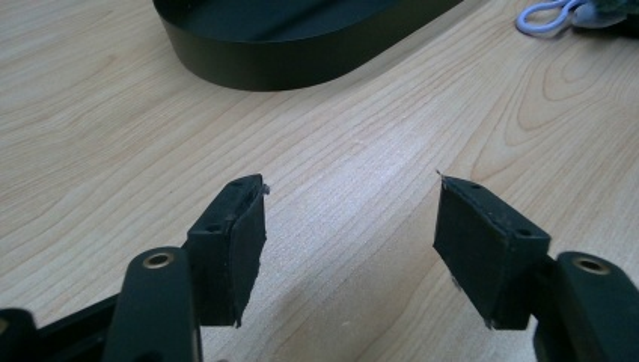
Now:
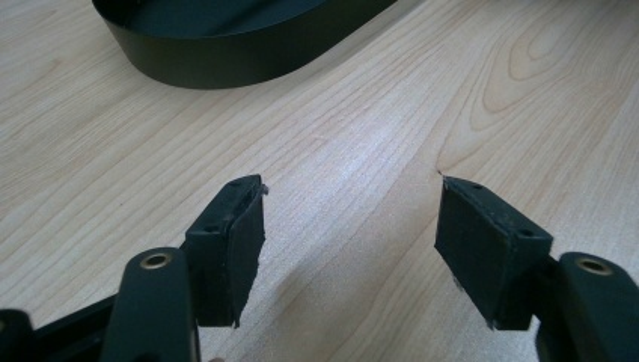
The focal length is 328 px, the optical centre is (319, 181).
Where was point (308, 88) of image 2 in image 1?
[348, 95]
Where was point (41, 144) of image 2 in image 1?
[97, 131]
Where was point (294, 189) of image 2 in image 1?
[335, 189]
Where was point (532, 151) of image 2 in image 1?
[565, 169]
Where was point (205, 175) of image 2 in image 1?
[250, 170]
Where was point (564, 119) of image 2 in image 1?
[597, 141]
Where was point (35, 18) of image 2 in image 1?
[93, 17]
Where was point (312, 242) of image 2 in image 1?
[351, 239]
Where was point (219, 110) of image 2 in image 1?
[263, 111]
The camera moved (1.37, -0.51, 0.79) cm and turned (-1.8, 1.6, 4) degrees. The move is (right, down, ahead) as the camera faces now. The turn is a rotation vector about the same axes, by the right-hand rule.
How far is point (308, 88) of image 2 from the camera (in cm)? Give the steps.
Match in image 1: (348, 95)
Lens distortion: small
Without the rotation = (348, 95) rotated by (1.8, -1.6, -4) degrees = (333, 83)
Shift in x = 333 - 308 = 25 px
Pixels from centre = 333 - 319 = 14 px
Depth = (focal length * move right - pixels from centre * move ahead) / shift = (328 * 1.37 - 14 * 0.79) / 25 = (449.36 - 11.06) / 25 = 438.3 / 25 = 17.5 cm
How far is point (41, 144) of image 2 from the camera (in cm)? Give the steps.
Match in image 1: (97, 131)
Lens distortion: small
Without the rotation = (97, 131) rotated by (1.8, -1.6, -4) degrees = (79, 136)
Shift in x = 79 - 41 = 38 px
Pixels from centre = 79 - 319 = -240 px
Depth = (focal length * move right - pixels from centre * move ahead) / shift = (328 * 1.37 - (-240) * 0.79) / 38 = (449.36 - (-189.6)) / 38 = 638.96 / 38 = 16.8 cm
